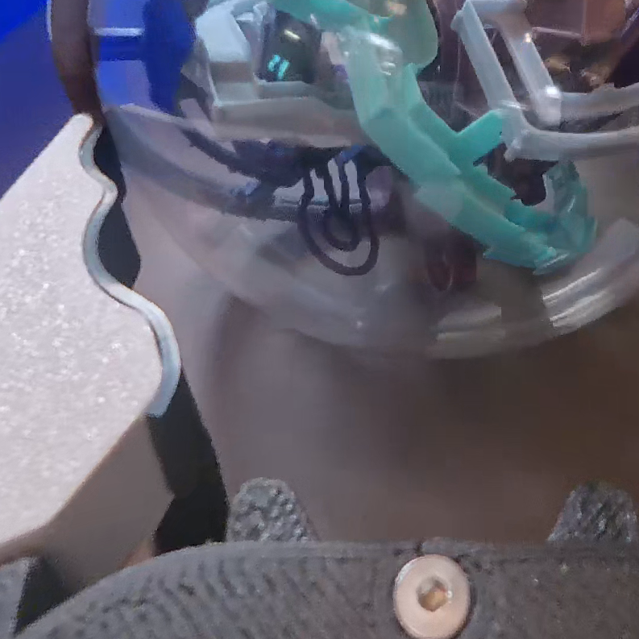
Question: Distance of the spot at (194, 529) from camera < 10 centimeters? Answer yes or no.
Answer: no

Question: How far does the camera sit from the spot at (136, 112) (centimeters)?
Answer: 11.7 centimeters

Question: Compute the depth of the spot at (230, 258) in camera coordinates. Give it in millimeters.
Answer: 130 millimeters

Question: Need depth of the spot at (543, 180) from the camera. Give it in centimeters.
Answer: 10.6 centimeters

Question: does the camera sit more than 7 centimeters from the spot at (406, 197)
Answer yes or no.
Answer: yes

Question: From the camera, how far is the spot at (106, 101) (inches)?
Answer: 4.7 inches

